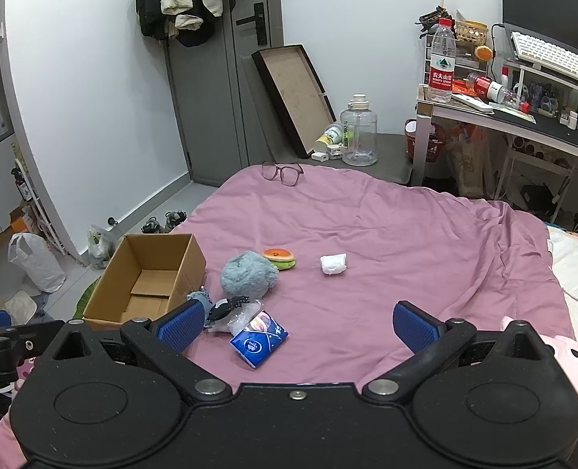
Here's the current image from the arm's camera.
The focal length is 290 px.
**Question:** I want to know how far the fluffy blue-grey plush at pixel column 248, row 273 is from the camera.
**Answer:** approximately 46.2 centimetres

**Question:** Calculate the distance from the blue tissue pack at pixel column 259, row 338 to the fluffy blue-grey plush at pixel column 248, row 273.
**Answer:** approximately 10.7 centimetres

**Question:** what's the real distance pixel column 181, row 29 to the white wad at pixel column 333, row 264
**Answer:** approximately 132.2 centimetres

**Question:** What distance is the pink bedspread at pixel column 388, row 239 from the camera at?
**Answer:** approximately 58.0 centimetres

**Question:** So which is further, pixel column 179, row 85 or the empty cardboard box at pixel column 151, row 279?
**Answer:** pixel column 179, row 85

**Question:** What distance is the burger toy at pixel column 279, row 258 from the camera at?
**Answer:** approximately 53.4 centimetres

